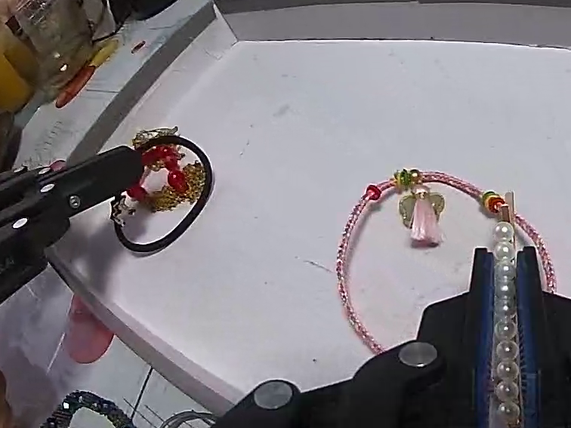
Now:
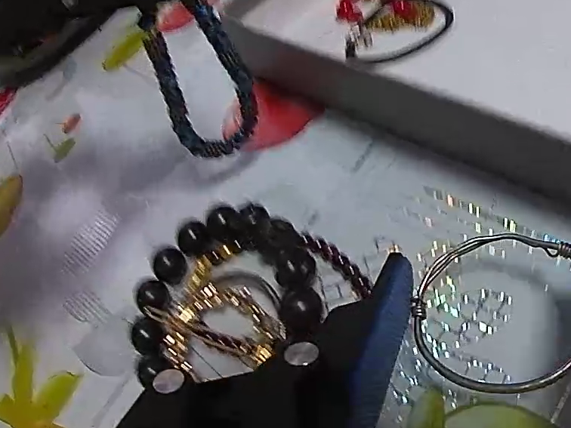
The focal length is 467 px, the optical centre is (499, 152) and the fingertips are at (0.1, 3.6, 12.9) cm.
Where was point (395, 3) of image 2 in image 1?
[172, 172]
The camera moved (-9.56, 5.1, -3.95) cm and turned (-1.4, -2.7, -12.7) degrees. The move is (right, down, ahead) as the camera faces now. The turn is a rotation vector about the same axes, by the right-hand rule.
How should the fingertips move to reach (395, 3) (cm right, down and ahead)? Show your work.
Match in image 1: (172, 172)
Lens distortion: too large to triangulate
Estimated depth ≈ 24.0 cm
Right of the camera ≈ -5.7 cm
Down from the camera ≈ -8.1 cm
From the fingertips = (right, down, depth) - fingertips = (-5.7, -8.1, 24.0) - (0.1, 3.6, 12.9) = (-5.8, -11.7, 11.1) cm
Would the fingertips close on that exact spot? no
